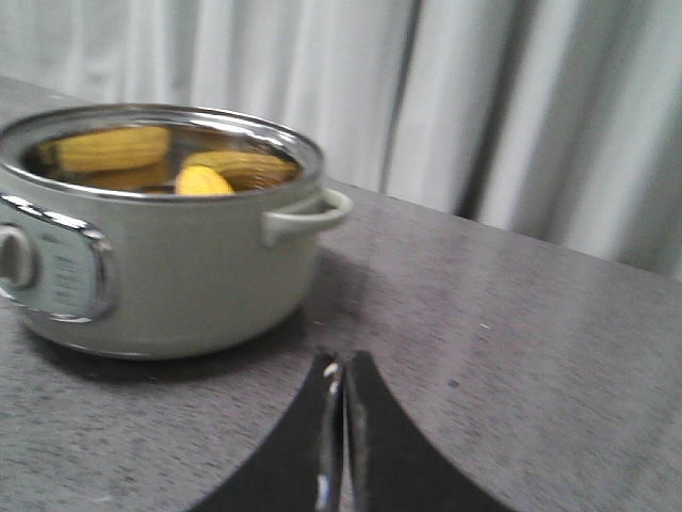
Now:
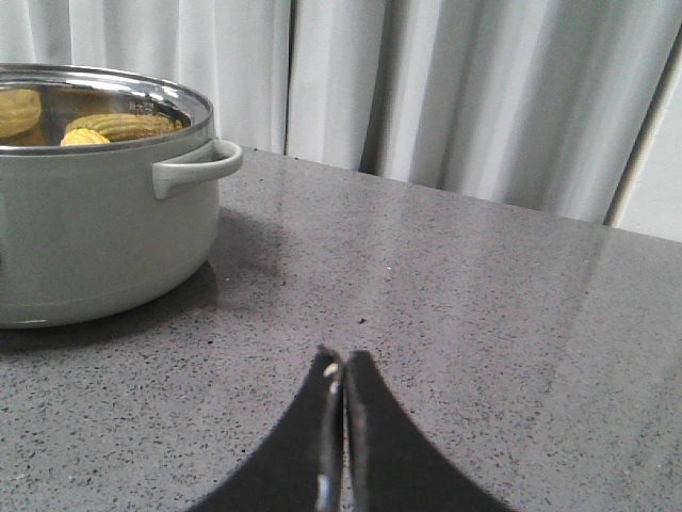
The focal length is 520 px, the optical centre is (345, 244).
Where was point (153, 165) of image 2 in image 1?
[264, 215]
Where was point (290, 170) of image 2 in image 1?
[386, 210]
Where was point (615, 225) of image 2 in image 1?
out of view
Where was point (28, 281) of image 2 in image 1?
[139, 316]
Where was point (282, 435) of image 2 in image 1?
on the gripper
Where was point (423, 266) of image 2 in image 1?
[522, 327]
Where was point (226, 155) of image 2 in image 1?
[332, 205]
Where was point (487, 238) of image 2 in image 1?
[595, 300]
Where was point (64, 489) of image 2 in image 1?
out of view
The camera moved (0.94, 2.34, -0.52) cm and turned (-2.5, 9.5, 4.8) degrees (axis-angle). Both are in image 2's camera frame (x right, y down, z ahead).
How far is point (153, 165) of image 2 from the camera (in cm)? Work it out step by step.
Match in image 1: (264, 215)
Lens distortion: small
With the camera's turn undone = (264, 215) rotated by (2.5, -9.5, -4.8) degrees = (169, 201)
Shift in y = 201 - 165 = 36 px
Pixels from centre = 201 - 244 = -43 px
Depth = (focal length * move down - pixels from centre * move ahead) / shift = (520 * 2.34 - (-43) * (-0.52)) / 36 = (1216.8 - 22.36) / 36 = 1194.44 / 36 = 33.2 cm
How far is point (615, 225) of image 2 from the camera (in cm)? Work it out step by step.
Match in image 1: out of view, so can't triangulate
Depth by eye: about 67.5 cm
